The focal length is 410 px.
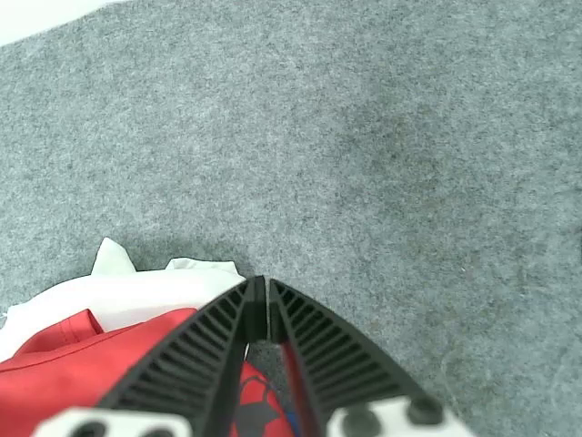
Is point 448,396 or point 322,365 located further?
point 448,396

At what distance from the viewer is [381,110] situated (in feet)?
1.023

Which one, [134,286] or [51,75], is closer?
[134,286]

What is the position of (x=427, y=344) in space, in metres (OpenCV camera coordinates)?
(0.095, 0.086, 0.283)

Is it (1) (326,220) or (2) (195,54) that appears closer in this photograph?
(1) (326,220)

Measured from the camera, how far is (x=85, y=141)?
1.107 feet

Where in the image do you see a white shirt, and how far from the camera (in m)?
(136, 290), 0.254 m

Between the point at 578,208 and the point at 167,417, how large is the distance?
0.310 meters

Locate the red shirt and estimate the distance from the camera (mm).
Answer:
[54,373], 208 mm

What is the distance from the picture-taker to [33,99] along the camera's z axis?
34.9 cm

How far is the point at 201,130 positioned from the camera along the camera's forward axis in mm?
327

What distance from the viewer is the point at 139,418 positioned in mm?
70

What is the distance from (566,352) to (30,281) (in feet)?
1.293

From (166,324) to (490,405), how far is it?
8.52 inches

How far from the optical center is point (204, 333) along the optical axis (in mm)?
100

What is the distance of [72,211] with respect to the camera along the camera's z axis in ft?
1.082

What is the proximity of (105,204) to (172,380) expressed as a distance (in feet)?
0.904

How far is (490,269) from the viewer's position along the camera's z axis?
28.5cm

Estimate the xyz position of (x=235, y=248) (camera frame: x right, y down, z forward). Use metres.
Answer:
(-0.041, 0.023, 0.309)
